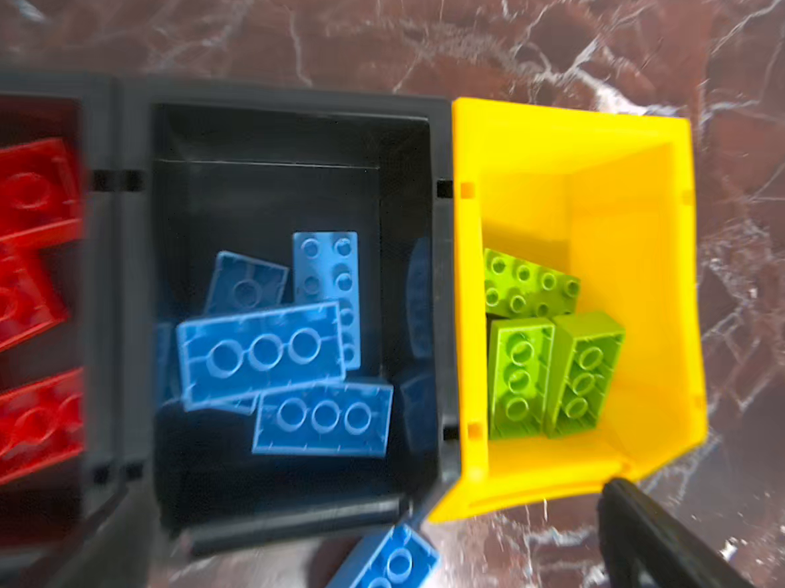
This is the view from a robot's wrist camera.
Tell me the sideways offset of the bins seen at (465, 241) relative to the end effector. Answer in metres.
The horizontal offset in the image from the tool tip to the bins seen at (465, 241) is 0.034 m right.
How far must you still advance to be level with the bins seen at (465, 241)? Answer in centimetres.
Looking down the gripper's axis, the fingertips are behind the bins seen at (465, 241) by 9.8 cm.
